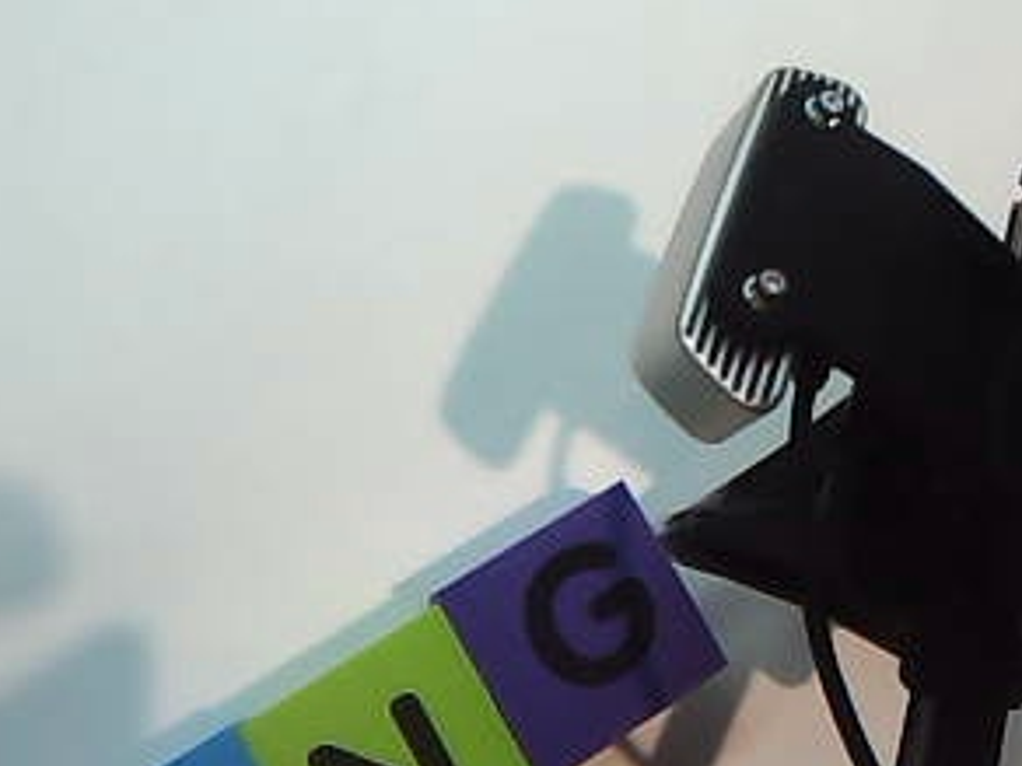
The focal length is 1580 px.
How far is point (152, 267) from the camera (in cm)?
41.5
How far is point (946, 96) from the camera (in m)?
0.478
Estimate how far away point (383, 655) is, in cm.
35.5
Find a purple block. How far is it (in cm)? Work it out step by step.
Location: (579, 624)
Opposite edges: (490, 686), (677, 577)
Apparent size = √((677 - 490)² + (686 - 577)²) = 216 px
True size ≈ 4.9 cm
Distance from the camera = focal length · true size / apparent size = 1580 · 4.9 / 216 = 35.8 cm
